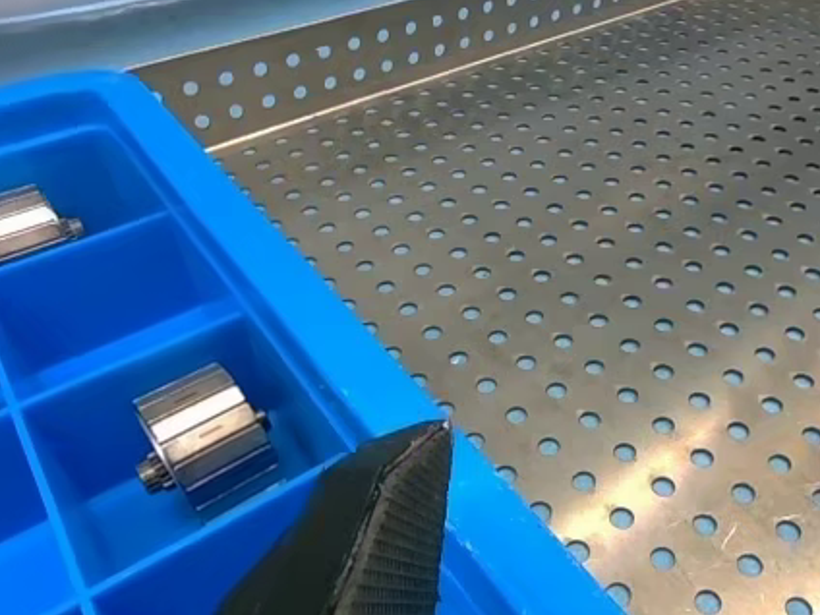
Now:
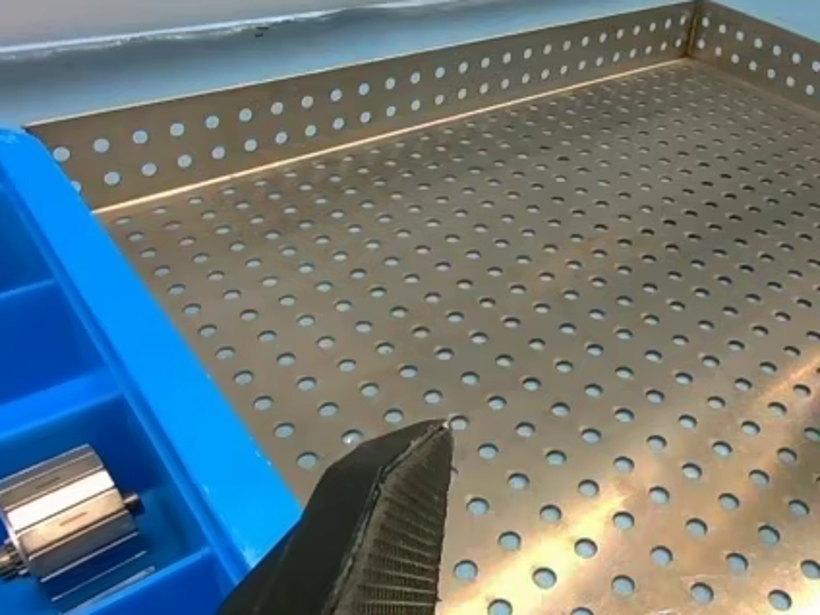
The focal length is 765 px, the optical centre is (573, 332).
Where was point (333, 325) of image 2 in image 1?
[427, 253]
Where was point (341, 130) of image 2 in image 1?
[416, 64]
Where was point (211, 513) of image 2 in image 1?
[350, 415]
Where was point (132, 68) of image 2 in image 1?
[206, 18]
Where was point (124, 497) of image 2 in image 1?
[255, 412]
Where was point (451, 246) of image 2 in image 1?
[536, 172]
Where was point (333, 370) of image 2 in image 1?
[433, 295]
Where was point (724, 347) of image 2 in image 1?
out of view
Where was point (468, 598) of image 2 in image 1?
[588, 508]
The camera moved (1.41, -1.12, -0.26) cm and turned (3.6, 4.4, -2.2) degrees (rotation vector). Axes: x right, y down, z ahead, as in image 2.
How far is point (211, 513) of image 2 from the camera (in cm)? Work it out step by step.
Same point in image 1: (350, 415)
Lens distortion: small
Without the rotation = (350, 415) rotated by (-3.6, -4.4, 2.2) degrees = (278, 457)
Disparity in x = 278 − 211 = 67 px
Pixels from centre = 278 − 573 = -295 px
Depth = (focal length × move right − pixels from centre × move ahead) ÷ disparity = (765 × 1.41 − (-295) × (-0.26)) ÷ 67 = (1078.65 − 76.7) ÷ 67 = 1001.95 ÷ 67 = 15.0 cm
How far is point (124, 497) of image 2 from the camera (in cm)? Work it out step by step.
Same point in image 1: (255, 412)
Lens distortion: small
Without the rotation = (255, 412) rotated by (-3.6, -4.4, 2.2) degrees = (177, 451)
Disparity in x = 177 − 124 = 53 px
Pixels from centre = 177 − 573 = -396 px
Depth = (focal length × move right − pixels from centre × move ahead) ÷ disparity = (765 × 1.41 − (-396) × (-0.26)) ÷ 53 = (1078.65 − 102.96) ÷ 53 = 975.69 ÷ 53 = 18.4 cm
